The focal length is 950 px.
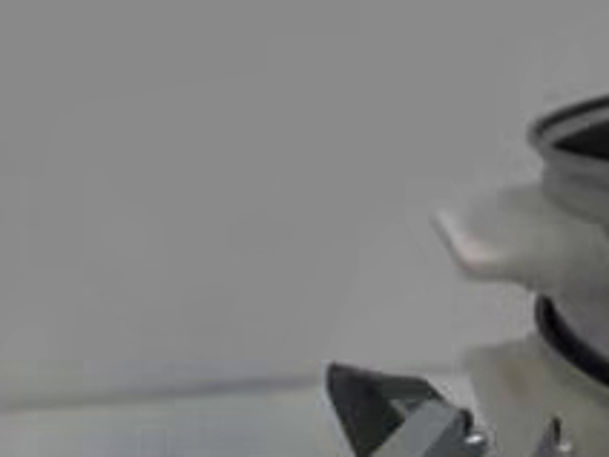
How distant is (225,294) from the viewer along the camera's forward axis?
2.364 feet

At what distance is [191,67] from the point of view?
677 millimetres

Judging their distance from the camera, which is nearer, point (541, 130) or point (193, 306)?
point (541, 130)

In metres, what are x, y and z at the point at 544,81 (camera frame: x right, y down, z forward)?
(0.160, -0.102, 0.698)

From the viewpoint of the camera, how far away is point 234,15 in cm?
67.1

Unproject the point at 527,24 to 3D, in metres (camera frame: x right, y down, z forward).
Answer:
(0.147, -0.141, 0.687)

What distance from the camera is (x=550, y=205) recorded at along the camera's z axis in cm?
35.0

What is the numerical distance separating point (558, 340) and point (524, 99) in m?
0.367

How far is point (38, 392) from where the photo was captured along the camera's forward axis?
0.727m

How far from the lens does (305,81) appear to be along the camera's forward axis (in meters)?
0.686

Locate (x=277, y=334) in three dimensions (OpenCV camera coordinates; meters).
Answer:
(-0.024, 0.079, 0.731)

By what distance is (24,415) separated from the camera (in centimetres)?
71.4

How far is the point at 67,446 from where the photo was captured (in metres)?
0.652

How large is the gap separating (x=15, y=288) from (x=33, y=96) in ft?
0.493

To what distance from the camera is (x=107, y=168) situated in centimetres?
69.0

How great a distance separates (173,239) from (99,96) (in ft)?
0.397

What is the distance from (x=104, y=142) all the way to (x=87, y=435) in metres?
0.213

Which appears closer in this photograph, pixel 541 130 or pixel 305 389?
pixel 541 130

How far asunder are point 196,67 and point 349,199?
14.6cm

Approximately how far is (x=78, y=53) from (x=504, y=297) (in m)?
0.355
